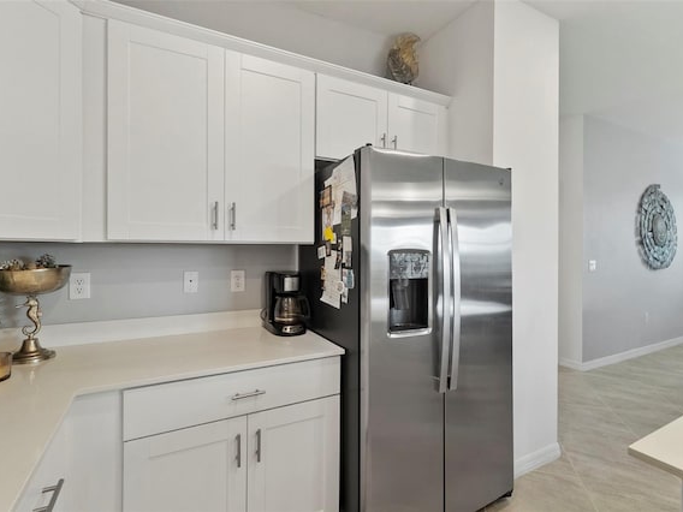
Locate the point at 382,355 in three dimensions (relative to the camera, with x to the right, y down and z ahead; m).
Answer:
(0.18, 0.42, 1.54)

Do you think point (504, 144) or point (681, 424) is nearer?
point (681, 424)

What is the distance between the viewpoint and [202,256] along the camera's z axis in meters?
2.02

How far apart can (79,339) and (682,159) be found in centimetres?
721

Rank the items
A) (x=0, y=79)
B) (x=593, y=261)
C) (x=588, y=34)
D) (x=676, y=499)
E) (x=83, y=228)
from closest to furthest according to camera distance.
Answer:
(x=0, y=79) → (x=83, y=228) → (x=676, y=499) → (x=588, y=34) → (x=593, y=261)

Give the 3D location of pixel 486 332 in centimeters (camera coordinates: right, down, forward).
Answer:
(72, 38, 179)

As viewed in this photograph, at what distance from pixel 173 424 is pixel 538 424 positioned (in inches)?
82.5

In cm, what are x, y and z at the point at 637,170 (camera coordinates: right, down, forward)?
(371, -108, 447)

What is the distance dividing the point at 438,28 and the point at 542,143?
104 centimetres

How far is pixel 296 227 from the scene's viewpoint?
192 centimetres

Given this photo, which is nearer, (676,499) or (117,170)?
(117,170)

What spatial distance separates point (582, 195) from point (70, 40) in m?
4.43

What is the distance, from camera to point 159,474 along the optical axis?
52.8 inches

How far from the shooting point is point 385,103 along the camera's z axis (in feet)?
7.06

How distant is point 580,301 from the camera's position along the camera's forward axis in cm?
389

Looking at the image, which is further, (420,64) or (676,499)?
(420,64)

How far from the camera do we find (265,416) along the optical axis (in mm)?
1513

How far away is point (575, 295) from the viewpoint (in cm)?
394

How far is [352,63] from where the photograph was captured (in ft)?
8.04

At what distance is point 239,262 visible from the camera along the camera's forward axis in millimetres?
2110

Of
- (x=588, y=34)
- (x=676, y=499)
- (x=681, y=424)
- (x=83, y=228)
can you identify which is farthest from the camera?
(x=588, y=34)

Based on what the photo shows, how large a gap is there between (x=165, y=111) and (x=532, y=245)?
2.12 metres

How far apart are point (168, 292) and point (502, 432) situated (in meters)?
1.87
